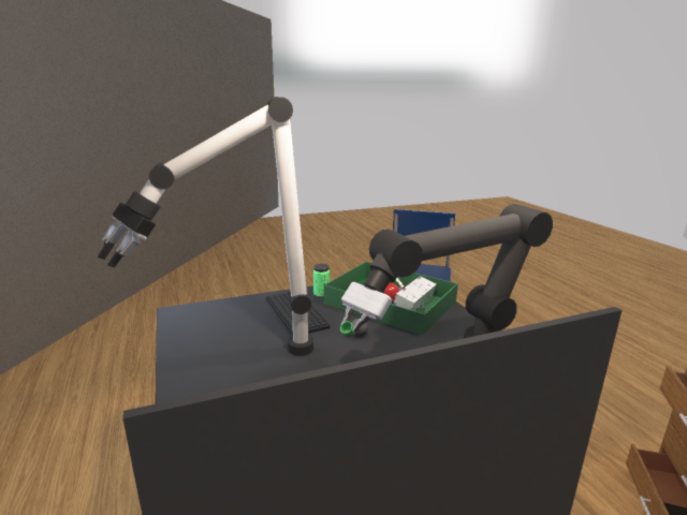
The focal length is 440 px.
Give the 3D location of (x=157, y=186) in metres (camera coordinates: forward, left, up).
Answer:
(1.118, 0.469, 0.180)

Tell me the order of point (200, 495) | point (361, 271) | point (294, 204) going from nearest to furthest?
1. point (200, 495)
2. point (294, 204)
3. point (361, 271)

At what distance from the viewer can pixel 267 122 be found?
1095 millimetres

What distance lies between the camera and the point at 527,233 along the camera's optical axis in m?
1.234

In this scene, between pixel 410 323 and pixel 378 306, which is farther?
pixel 410 323

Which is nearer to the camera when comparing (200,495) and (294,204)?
(200,495)

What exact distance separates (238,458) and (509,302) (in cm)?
86.7

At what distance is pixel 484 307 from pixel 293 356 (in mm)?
581

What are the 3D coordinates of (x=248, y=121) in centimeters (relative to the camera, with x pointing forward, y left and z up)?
(108.9, 23.3, 33.3)

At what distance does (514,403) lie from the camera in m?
1.025

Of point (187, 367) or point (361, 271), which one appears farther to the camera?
point (361, 271)

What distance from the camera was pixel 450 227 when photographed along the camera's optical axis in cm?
122.4

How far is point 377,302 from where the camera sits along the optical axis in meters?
1.119

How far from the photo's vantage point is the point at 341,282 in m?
1.719

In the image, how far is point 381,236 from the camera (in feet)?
3.920

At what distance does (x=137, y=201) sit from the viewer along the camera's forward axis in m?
1.100

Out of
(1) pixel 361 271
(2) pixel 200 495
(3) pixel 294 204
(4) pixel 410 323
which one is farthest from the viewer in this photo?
(1) pixel 361 271

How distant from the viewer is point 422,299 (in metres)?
1.586

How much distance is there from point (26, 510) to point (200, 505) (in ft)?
5.122

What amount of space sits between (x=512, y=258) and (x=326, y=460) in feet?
2.531

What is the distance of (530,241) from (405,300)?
464 millimetres

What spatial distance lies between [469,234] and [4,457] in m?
2.325

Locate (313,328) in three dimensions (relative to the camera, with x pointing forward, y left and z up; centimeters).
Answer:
(144.6, 9.6, -23.2)
